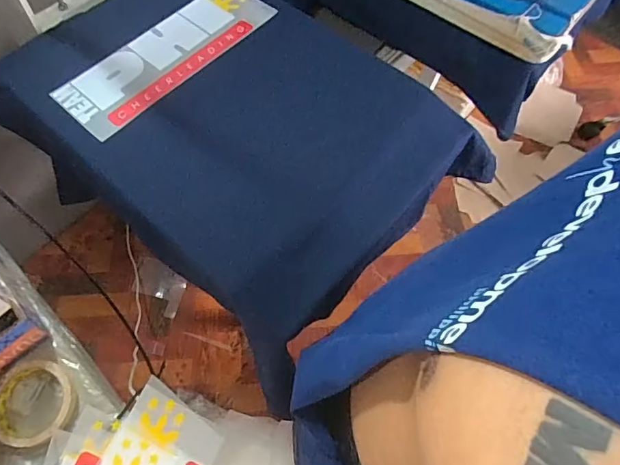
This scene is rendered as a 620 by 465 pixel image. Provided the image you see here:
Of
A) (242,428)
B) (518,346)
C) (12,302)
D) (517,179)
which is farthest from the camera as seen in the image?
(517,179)

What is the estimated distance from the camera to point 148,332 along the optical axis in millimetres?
1301

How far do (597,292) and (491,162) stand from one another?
54.3 cm

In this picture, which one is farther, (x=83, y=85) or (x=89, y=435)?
(x=83, y=85)

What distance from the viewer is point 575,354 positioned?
166 mm

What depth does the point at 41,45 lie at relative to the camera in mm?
617

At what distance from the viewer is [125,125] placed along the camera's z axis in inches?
21.99

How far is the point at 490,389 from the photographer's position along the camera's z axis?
0.628ft

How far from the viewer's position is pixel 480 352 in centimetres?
20.3

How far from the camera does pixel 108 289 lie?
4.622ft

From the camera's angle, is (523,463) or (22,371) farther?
(22,371)

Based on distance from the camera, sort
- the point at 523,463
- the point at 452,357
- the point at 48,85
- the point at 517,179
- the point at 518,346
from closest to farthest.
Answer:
1. the point at 523,463
2. the point at 518,346
3. the point at 452,357
4. the point at 48,85
5. the point at 517,179

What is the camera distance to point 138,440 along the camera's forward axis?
1.703 ft

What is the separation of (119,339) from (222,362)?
0.330 m

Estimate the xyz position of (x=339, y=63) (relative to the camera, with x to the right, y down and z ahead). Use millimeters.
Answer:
(40, -254, 654)

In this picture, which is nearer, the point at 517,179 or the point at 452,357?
the point at 452,357

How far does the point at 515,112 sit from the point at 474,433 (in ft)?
2.258

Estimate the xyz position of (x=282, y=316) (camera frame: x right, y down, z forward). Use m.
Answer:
(-0.036, 0.097, 0.530)

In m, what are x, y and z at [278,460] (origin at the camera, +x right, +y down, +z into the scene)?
(-0.070, 0.442, 0.896)

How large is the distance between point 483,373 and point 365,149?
43.1cm

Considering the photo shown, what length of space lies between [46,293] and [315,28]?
119.2cm

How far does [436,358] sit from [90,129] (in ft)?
1.691

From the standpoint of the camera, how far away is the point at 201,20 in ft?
2.148
